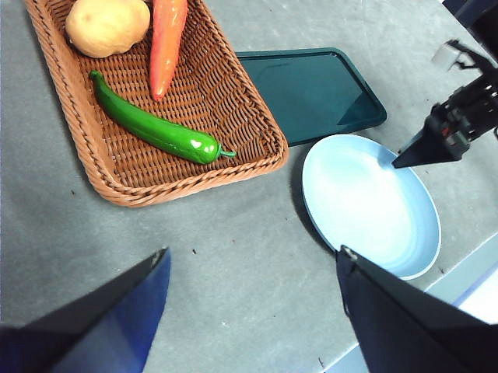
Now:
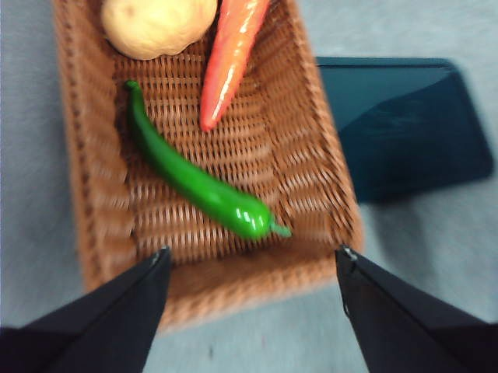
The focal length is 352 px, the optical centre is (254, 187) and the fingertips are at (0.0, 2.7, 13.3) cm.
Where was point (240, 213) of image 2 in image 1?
[195, 142]
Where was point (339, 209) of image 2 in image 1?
[266, 130]
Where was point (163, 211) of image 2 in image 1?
[135, 154]
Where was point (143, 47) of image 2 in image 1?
[100, 43]
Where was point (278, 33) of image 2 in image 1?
[199, 30]
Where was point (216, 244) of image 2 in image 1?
[181, 174]
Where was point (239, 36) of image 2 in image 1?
[170, 31]
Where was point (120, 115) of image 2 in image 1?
[90, 96]
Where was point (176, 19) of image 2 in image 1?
[122, 21]
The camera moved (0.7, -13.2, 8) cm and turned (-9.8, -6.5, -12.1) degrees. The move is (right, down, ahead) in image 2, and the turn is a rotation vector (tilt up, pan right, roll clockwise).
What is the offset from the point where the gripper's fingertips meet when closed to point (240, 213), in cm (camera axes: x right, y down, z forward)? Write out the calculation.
Match in image 1: (195, 142)
Lens distortion: small
Corrected for the turn = (195, 142) rotated by (9.8, 6.5, 12.1) degrees = (251, 72)
Shift in y = 72 - 213 = -141 px
Pixels from centre = 72 - 187 = -115 px
Depth = (focal length * move down - pixels from centre * move ahead) / shift = (352 * (-13.2) - (-115) * 8) / (-141) = (-4646.4 - (-920)) / (-141) = -3726.4 / (-141) = 26.4 cm
Right of the camera = (x - centre x) * depth / focal length = (240 - 254) * 26.4 / 352 = -1.0 cm
Down from the camera = (y - centre y) * depth / focal length = (213 - 187) * 26.4 / 352 = 1.9 cm
Offset = (right, down, depth) - fingertips = (-1.0, 1.9, 26.4) - (0.0, 2.7, 13.3) = (-1.0, -0.8, 13.1) cm
Between the fingers? no
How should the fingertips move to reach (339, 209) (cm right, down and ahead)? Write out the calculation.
Match in image 1: (266, 130)
Lens distortion: small
Corrected for the turn = (266, 130) rotated by (9.8, 6.5, 12.1) degrees = (327, 73)
Shift in y = 73 - 209 = -136 px
Pixels from centre = 73 - 187 = -114 px
Depth = (focal length * move down - pixels from centre * move ahead) / shift = (352 * (-13.2) - (-114) * 8) / (-136) = (-4646.4 - (-912)) / (-136) = -3734.4 / (-136) = 27.5 cm
Right of the camera = (x - centre x) * depth / focal length = (339 - 254) * 27.5 / 352 = 6.6 cm
Down from the camera = (y - centre y) * depth / focal length = (209 - 187) * 27.5 / 352 = 1.7 cm
Offset = (right, down, depth) - fingertips = (6.6, 1.7, 27.5) - (0.0, 2.7, 13.3) = (6.6, -1.0, 14.2) cm
Between the fingers? no
